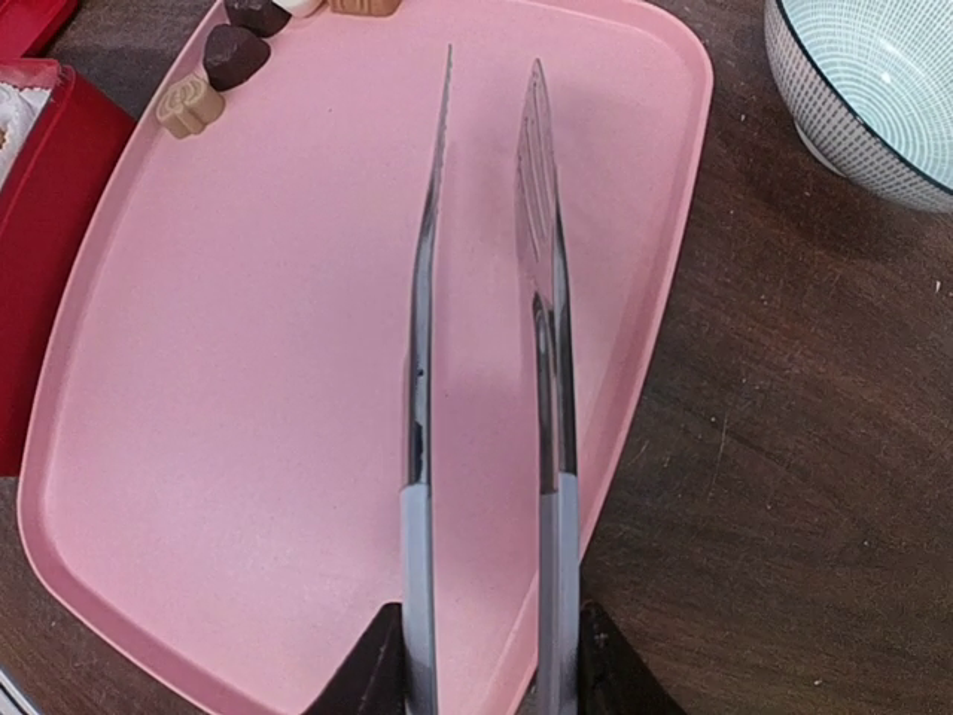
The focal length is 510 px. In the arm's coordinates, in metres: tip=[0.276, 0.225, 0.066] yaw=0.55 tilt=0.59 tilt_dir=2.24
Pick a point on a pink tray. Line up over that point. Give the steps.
Pink tray: at (213, 469)
Spot straight below the gripper: (505, 564)
Gap right in the picture ~ -0.100 m
Gap up in the picture ~ 0.026 m
Picture right, in the arm's axes = (cos(yaw), sin(yaw)) = (cos(0.55), sin(0.55)) = (0.853, 0.523)
Picture up, in the arm's axes = (-sin(yaw), cos(yaw)) = (-0.523, 0.853)
Move = gap right * picture right + gap up * picture up = -0.100 * (0.853, 0.523) + 0.026 * (-0.523, 0.853) = (-0.099, -0.030) m
New position = tip + move = (0.276, 0.225) + (-0.099, -0.030) = (0.177, 0.195) m
Distance to move = sqrt((-0.099)**2 + (-0.030)**2) = 0.103 m
Lined up before the move (within 0.02 m)? 0.103 >= 0.02, so no
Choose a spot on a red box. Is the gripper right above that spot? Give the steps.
Red box: at (64, 164)
Spot straight below the gripper: (505, 564)
Gap right in the picture ~ -0.167 m
Gap up in the picture ~ 0.139 m
Picture right, in the arm's axes = (cos(yaw), sin(yaw)) = (cos(0.55), sin(0.55)) = (0.853, 0.523)
Picture up, in the arm's axes = (-sin(yaw), cos(yaw)) = (-0.523, 0.853)
Move = gap right * picture right + gap up * picture up = -0.167 * (0.853, 0.523) + 0.139 * (-0.523, 0.853) = (-0.215, 0.031) m
New position = tip + move = (0.276, 0.225) + (-0.215, 0.031) = (0.061, 0.256) m
Distance to move = sqrt((-0.215)**2 + 0.031**2) = 0.217 m
Lined up (within 0.02 m)? 0.217 >= 0.02, so no
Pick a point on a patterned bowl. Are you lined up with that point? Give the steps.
Patterned bowl: at (861, 67)
Spot straight below the gripper: (505, 564)
Gap right in the picture ~ 0.152 m
Gap up in the picture ~ 0.175 m
Picture right, in the arm's axes = (cos(yaw), sin(yaw)) = (cos(0.55), sin(0.55)) = (0.853, 0.523)
Picture up, in the arm's axes = (-sin(yaw), cos(yaw)) = (-0.523, 0.853)
Move = gap right * picture right + gap up * picture up = 0.152 * (0.853, 0.523) + 0.175 * (-0.523, 0.853) = (0.038, 0.229) m
New position = tip + move = (0.276, 0.225) + (0.038, 0.229) = (0.314, 0.454) m
Distance to move = sqrt(0.038**2 + 0.229**2) = 0.232 m
Lined up (within 0.02 m)? 0.232 >= 0.02, so no
